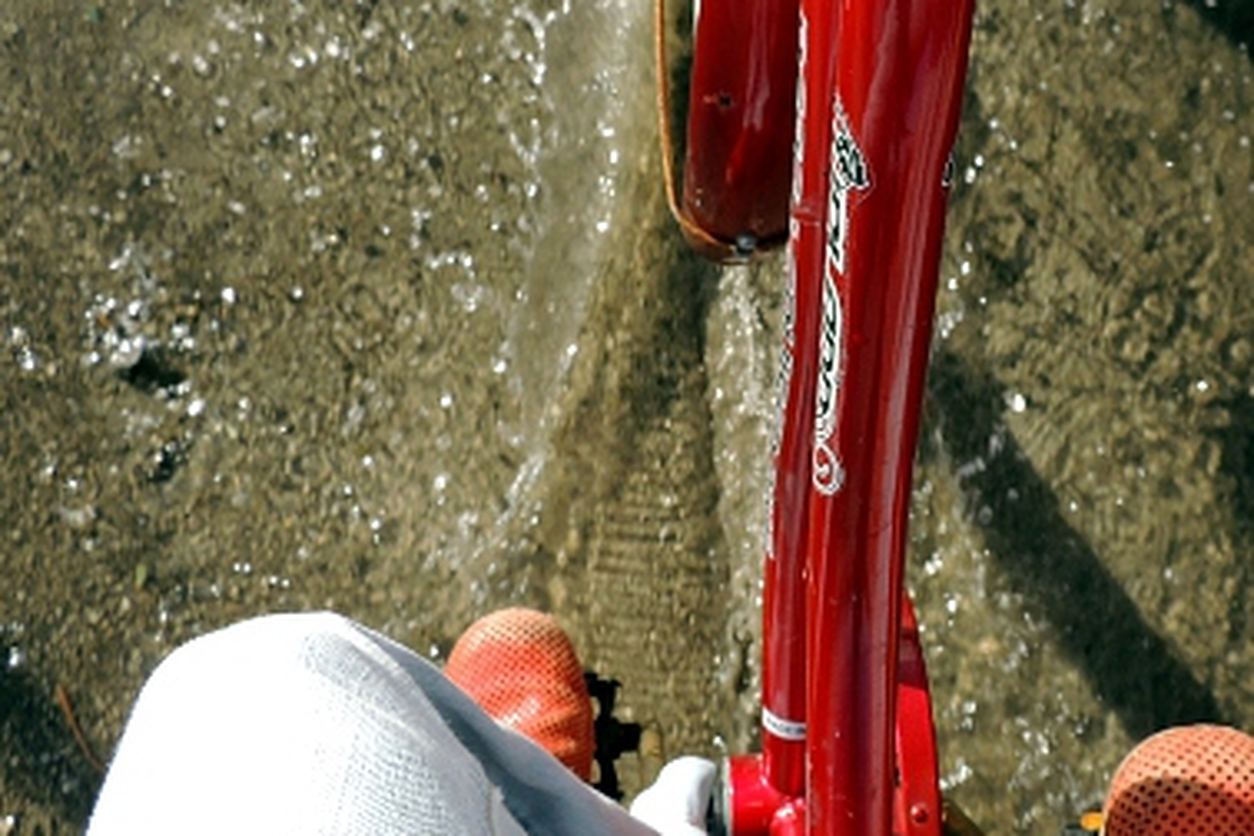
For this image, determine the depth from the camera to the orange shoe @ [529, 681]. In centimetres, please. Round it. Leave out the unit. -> 123
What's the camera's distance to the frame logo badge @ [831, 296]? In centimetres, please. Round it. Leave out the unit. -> 88
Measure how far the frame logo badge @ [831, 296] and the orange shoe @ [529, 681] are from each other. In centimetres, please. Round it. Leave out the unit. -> 44
